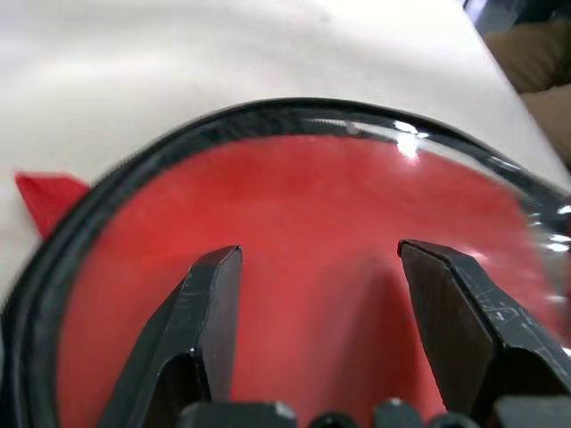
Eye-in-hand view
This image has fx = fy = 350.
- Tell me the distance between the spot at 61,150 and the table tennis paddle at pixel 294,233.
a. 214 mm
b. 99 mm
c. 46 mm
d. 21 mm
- b
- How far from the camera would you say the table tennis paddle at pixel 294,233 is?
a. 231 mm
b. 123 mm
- b
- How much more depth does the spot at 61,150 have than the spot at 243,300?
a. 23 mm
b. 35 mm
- b
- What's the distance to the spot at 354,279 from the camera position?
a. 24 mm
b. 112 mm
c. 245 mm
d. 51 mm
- b
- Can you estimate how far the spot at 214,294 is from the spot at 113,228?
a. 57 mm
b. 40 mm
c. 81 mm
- a
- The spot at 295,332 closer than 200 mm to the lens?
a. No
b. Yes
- b
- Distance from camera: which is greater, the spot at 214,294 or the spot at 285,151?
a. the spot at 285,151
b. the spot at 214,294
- a
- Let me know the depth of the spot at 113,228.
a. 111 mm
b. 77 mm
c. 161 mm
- a
